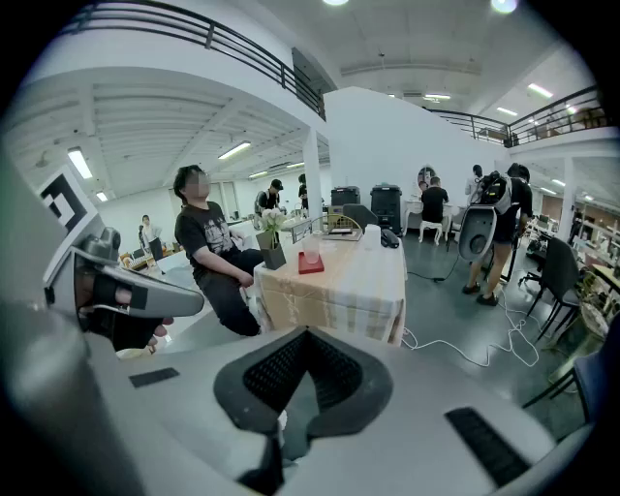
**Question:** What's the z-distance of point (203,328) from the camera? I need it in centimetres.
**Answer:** 122.4 cm

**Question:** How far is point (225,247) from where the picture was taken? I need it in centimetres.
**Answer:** 90.5 cm

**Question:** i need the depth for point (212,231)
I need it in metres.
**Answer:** 0.835 m

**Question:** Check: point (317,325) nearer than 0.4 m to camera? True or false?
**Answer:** False

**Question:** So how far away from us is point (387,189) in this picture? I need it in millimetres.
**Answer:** 2469 mm

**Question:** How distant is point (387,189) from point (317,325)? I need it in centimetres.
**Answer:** 281.7 cm

